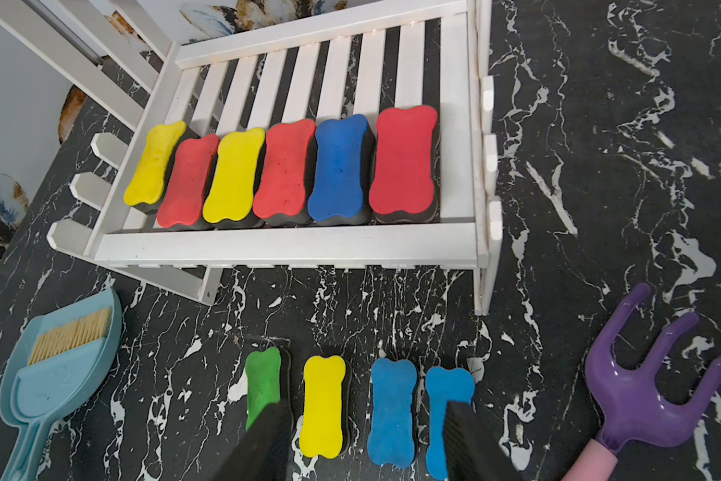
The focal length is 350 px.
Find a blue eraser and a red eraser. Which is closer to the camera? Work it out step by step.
Blue eraser: pixel (394, 375), depth ~ 28.7 cm
Red eraser: pixel (179, 212), depth ~ 24.5 cm
Comparison: 24.5 < 28.7
Closer: red eraser
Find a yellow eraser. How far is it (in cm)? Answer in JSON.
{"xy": [321, 435], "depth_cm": 28.5}
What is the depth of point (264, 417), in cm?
8.1
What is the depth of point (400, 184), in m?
0.203
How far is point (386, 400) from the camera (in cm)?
28.1
